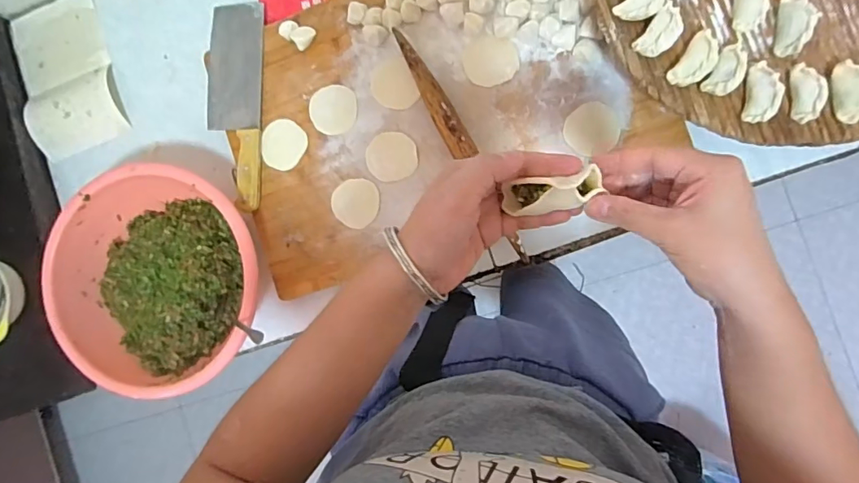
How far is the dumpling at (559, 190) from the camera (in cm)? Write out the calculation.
Opposite edges: (501, 203), (602, 181)
Real size ≈ 7.0 cm
Apparent size = sqrt((602 - 501)^2 + (203 - 181)^2) = 103 px
Focal length ≈ 490 px
Distance = focal length * real size / apparent size = 490 * 7.0 / 103 = 33.3 cm
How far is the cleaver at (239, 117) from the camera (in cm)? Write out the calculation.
Opposite edges: (250, 1), (246, 210)
Real size ≈ 28.8 cm
Apparent size = sqrt((250 - 246)^2 + (210 - 1)^2) = 209 px
Distance = focal length * real size / apparent size = 490 * 28.8 / 209 = 67.5 cm
